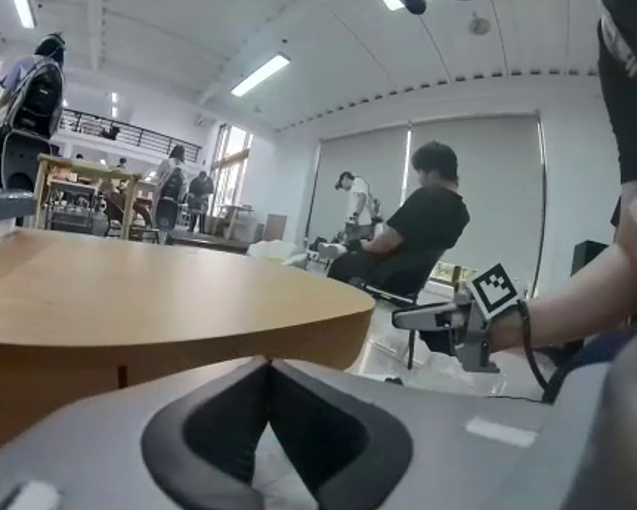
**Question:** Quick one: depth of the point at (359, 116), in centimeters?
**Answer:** 344.1 centimeters

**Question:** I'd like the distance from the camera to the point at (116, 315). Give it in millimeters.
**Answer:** 125 millimeters

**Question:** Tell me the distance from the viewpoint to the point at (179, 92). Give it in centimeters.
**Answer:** 285.4 centimeters

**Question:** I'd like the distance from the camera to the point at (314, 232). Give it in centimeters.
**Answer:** 422.5 centimeters

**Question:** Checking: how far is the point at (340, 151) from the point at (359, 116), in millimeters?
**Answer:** 707 millimeters

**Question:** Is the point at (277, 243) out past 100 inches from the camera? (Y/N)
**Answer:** Y

